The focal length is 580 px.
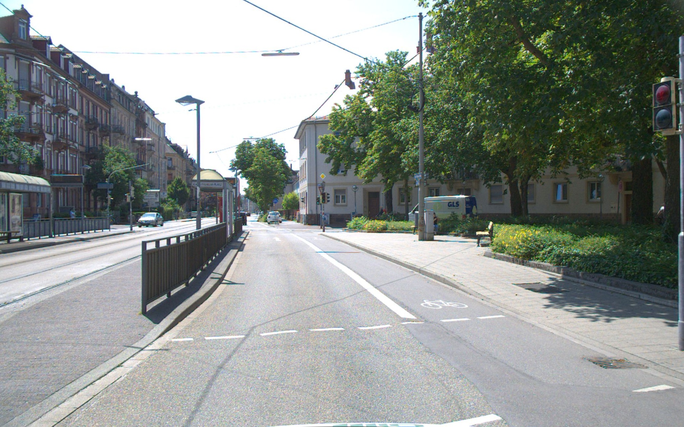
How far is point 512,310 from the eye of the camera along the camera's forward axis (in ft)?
31.6

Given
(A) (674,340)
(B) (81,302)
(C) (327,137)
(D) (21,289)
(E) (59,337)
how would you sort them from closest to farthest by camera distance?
(E) (59,337)
(A) (674,340)
(B) (81,302)
(D) (21,289)
(C) (327,137)

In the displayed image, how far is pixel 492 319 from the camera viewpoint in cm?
875

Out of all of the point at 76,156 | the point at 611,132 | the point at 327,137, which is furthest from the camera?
the point at 76,156

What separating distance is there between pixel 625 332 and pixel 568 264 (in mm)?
5582

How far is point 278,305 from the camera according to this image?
31.7ft

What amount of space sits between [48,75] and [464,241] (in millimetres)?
51775

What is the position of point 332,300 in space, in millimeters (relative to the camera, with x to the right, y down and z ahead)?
(-261, 1549, 10307)

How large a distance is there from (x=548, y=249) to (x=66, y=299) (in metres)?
10.8

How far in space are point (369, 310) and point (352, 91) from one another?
54614mm

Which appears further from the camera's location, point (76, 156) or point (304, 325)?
point (76, 156)

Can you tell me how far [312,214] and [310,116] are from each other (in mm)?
9700

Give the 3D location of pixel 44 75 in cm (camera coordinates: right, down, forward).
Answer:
(-3023, -1283, 5736)

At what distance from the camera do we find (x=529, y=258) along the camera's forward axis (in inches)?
590

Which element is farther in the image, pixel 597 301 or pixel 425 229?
pixel 425 229

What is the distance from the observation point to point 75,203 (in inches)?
2629

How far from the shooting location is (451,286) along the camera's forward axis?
12376mm

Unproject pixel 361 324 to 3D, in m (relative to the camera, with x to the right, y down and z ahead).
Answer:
(0.20, 1.57, 8.23)

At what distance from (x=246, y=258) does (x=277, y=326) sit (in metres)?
10.9

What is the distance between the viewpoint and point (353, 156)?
5097 cm

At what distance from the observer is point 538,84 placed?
1228 cm

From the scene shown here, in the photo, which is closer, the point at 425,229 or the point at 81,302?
the point at 81,302

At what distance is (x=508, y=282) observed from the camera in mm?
12390
